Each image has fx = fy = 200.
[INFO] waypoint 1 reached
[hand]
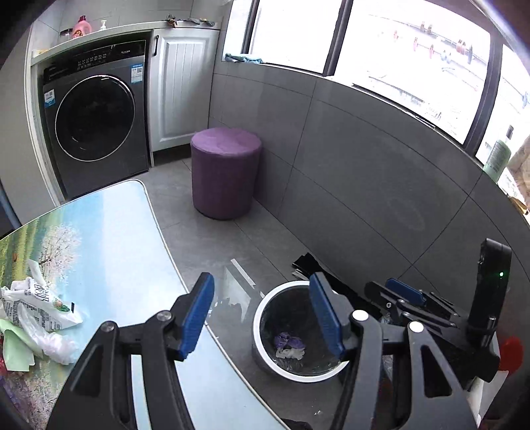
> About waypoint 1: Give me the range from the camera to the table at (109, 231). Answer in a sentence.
The table at (109, 231) appears at a camera distance of 24.1 cm.
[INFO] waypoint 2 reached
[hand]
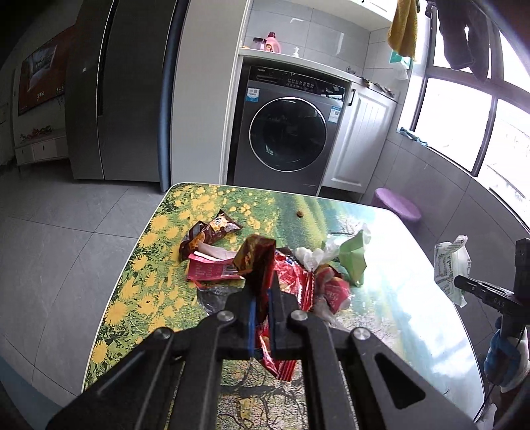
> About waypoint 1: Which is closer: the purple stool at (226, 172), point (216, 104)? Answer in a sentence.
Comparing the purple stool at (226, 172) with point (216, 104), the nearer to the camera is the purple stool at (226, 172).
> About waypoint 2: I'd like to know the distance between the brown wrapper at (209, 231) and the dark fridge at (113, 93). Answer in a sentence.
A string stretched from the brown wrapper at (209, 231) to the dark fridge at (113, 93) would measure 128.1 cm.
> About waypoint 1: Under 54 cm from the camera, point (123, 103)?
no
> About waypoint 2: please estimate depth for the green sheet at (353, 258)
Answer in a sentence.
From the lens, the green sheet at (353, 258) is about 24.9 cm away.
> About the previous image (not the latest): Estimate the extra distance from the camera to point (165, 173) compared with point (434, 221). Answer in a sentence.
The depth of point (165, 173) minus the depth of point (434, 221) comes out to 70.9 cm.
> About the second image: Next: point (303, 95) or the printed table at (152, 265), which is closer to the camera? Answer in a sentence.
Between point (303, 95) and the printed table at (152, 265), the one more in the foreground is the printed table at (152, 265).
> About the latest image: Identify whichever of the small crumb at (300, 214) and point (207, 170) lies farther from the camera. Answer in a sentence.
Of the pair the small crumb at (300, 214) and point (207, 170), the one farther out is point (207, 170).
